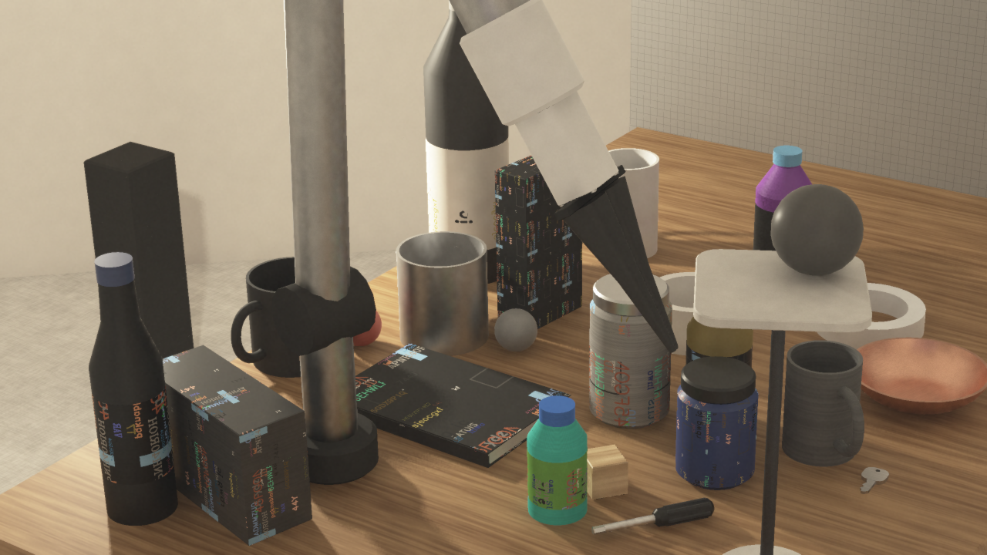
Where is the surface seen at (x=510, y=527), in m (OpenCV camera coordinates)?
(0.014, 0.208, 1.481)

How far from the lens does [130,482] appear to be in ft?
4.84

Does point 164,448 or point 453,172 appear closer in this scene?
point 164,448

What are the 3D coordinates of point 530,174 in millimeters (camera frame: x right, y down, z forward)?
(37, -101, 1748)

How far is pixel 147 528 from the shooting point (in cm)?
149.0

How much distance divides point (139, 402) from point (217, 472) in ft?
0.28

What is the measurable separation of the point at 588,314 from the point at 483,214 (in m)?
0.16

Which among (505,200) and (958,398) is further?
(505,200)

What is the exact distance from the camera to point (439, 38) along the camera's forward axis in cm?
184.2

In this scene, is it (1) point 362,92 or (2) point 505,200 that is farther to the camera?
(1) point 362,92

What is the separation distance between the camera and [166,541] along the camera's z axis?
1.47 m

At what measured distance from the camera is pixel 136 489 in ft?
4.85

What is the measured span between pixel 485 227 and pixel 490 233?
0.01 metres

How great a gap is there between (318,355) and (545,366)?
0.31 meters

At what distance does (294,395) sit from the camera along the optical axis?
1700mm

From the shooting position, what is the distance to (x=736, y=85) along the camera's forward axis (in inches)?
88.82

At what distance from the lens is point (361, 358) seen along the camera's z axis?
176.7cm
